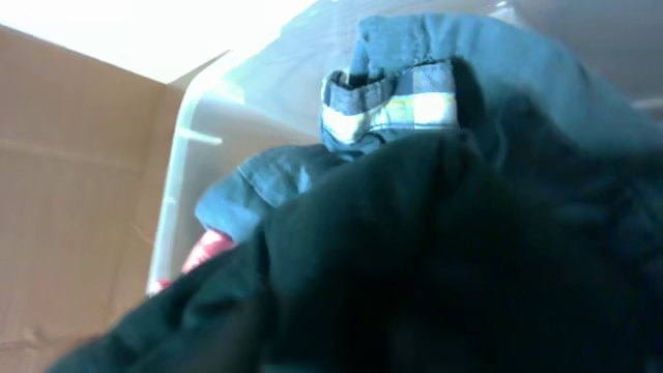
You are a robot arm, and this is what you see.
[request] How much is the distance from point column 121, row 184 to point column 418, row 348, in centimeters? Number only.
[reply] 84.2
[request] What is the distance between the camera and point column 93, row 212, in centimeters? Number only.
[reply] 72.4
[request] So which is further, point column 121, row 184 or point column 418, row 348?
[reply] point column 121, row 184
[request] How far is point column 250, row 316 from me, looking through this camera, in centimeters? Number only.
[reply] 7.1
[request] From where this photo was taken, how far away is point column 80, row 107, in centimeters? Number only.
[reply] 69.4
